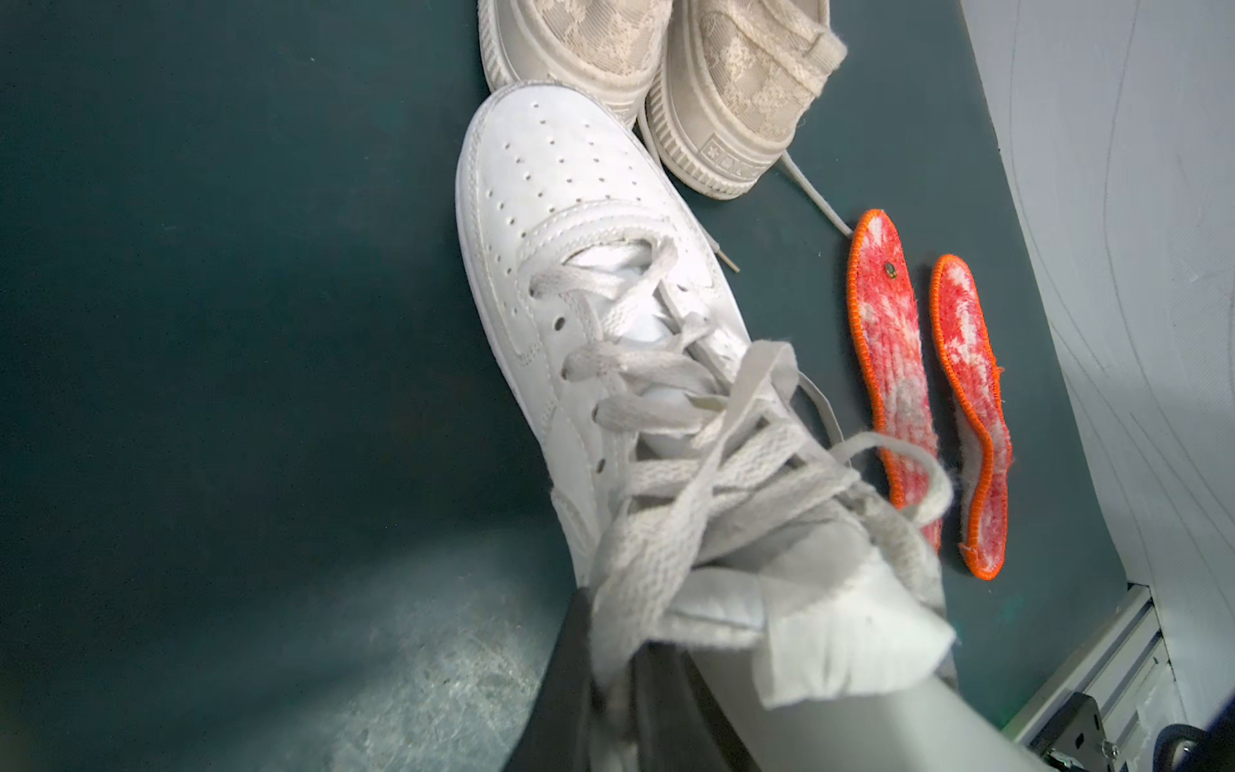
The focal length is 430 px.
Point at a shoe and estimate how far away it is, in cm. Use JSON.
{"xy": [589, 44], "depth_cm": 17.4}
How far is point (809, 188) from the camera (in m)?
0.287
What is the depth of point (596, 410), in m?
0.123
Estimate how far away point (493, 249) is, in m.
0.160
